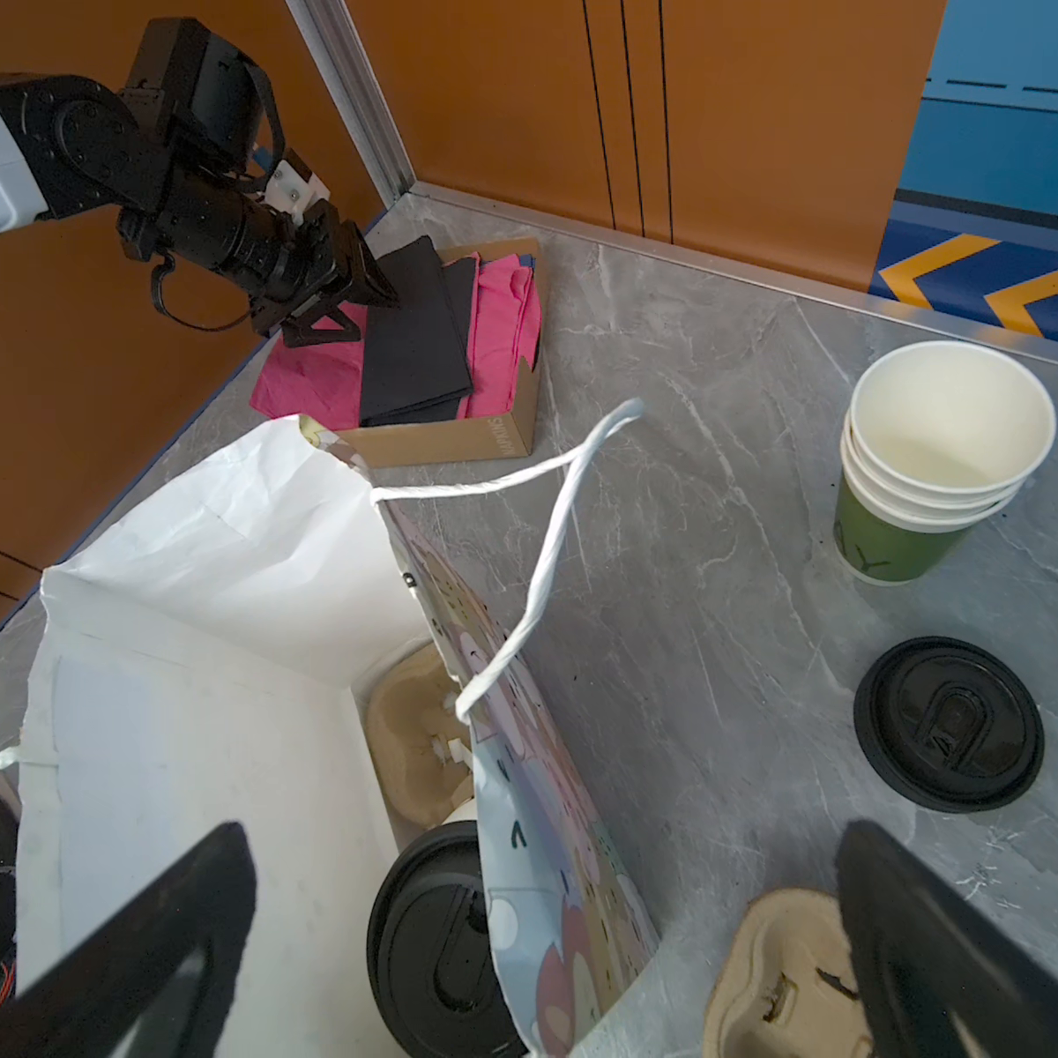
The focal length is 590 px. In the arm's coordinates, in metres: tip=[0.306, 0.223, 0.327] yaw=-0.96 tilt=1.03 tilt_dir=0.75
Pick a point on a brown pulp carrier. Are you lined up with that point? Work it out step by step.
Brown pulp carrier: at (424, 733)
Spot straight below the gripper: (670, 894)
Offset right in the picture ~ -0.160 m
Offset up in the picture ~ 0.090 m
Picture right, in the arm's axes = (cos(yaw), sin(yaw)) = (cos(-0.96), sin(-0.96)) = (0.574, -0.819)
Picture up, in the arm's axes = (-sin(yaw), cos(yaw)) = (0.819, 0.574)
Move = offset right * picture right + offset up * picture up = -0.160 * (0.574, -0.819) + 0.090 * (0.819, 0.574) = (-0.018, 0.183) m
New position = tip + move = (0.306, 0.223) + (-0.018, 0.183) = (0.288, 0.406) m
Length of the move = sqrt((-0.018)**2 + 0.183**2) = 0.184 m
Lined up (within 0.02 m)? 0.184 >= 0.02, so no
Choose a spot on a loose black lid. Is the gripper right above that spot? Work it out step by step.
Loose black lid: at (949, 725)
Spot straight below the gripper: (670, 894)
Offset right in the picture ~ 0.163 m
Offset up in the picture ~ 0.075 m
Picture right, in the arm's axes = (cos(yaw), sin(yaw)) = (cos(-0.96), sin(-0.96)) = (0.574, -0.819)
Picture up, in the arm's axes = (-sin(yaw), cos(yaw)) = (0.819, 0.574)
Move = offset right * picture right + offset up * picture up = 0.163 * (0.574, -0.819) + 0.075 * (0.819, 0.574) = (0.155, -0.090) m
New position = tip + move = (0.306, 0.223) + (0.155, -0.090) = (0.461, 0.133) m
Length of the move = sqrt(0.155**2 + (-0.090)**2) = 0.179 m
Lined up (within 0.02 m)? 0.179 >= 0.02, so no
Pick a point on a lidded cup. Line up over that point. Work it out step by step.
Lidded cup: at (442, 936)
Spot straight below the gripper: (670, 894)
Offset right in the picture ~ -0.082 m
Offset up in the picture ~ -0.016 m
Picture right, in the arm's axes = (cos(yaw), sin(yaw)) = (cos(-0.96), sin(-0.96)) = (0.574, -0.819)
Picture up, in the arm's axes = (-sin(yaw), cos(yaw)) = (0.819, 0.574)
Move = offset right * picture right + offset up * picture up = -0.082 * (0.574, -0.819) + (-0.016) * (0.819, 0.574) = (-0.060, 0.058) m
New position = tip + move = (0.306, 0.223) + (-0.060, 0.058) = (0.246, 0.281) m
Length of the move = sqrt((-0.060)**2 + 0.058**2) = 0.083 m
Lined up before the move (within 0.02 m)? 0.083 >= 0.02, so no
